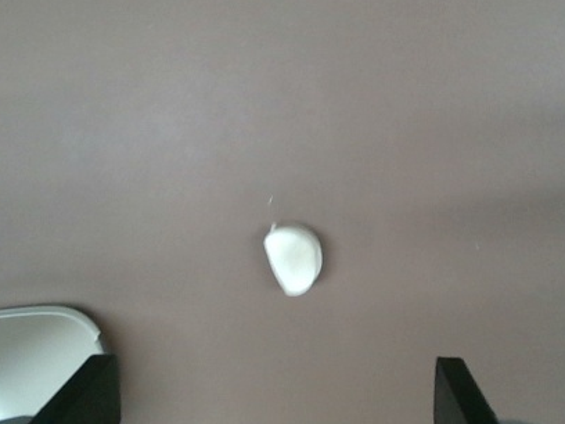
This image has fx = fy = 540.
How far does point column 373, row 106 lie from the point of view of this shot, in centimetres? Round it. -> 48cm
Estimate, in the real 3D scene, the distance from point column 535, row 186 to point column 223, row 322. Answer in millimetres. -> 322mm
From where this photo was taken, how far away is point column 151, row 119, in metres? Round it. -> 0.51m
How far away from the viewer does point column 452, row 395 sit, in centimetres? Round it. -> 13cm
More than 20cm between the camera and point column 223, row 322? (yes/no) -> yes
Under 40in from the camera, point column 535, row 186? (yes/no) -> yes
